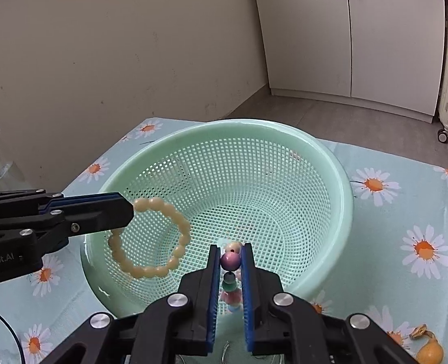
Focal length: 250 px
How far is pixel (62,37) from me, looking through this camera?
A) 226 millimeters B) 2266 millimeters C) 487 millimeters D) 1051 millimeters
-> C
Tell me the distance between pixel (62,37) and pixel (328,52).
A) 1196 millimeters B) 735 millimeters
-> A
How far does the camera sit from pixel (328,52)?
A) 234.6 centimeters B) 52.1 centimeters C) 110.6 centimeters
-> C
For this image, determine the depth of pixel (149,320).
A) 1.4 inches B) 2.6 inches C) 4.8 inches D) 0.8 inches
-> B
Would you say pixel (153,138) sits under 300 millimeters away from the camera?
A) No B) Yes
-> A
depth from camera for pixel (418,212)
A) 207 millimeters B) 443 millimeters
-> A
